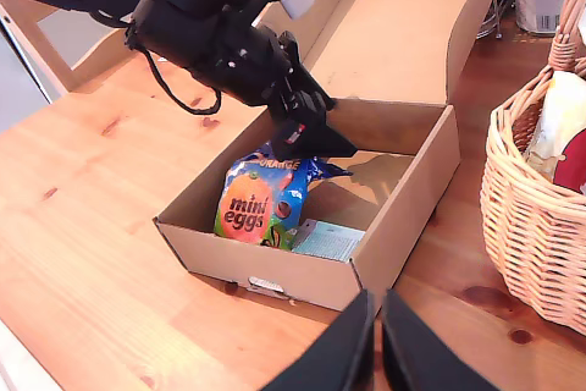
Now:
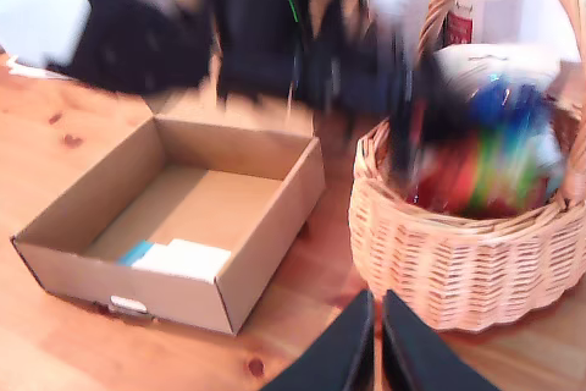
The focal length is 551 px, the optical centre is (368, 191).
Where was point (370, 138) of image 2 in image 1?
[506, 109]
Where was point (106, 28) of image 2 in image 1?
moved
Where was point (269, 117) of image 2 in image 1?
[399, 87]
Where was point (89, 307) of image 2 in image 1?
[222, 286]
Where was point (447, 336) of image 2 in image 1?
out of view
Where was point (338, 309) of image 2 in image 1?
[470, 304]
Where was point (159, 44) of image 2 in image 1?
moved
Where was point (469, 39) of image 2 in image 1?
out of view
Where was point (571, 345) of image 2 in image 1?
out of view
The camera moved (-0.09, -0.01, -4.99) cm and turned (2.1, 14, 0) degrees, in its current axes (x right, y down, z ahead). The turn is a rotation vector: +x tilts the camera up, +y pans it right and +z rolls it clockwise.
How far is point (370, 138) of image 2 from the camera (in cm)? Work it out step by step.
In image 1: (506, 109)
Lens distortion: small
Without the rotation = (506, 109) rotated by (-2.1, -14, 0) degrees = (368, 132)
Parallax in y = 132 - 138 = -6 px, too small to triangulate
Estimated depth ≈ 44.1 cm
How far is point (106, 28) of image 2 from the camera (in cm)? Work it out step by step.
In image 1: it moved, so can't triangulate
Estimated depth ≈ 28.2 cm
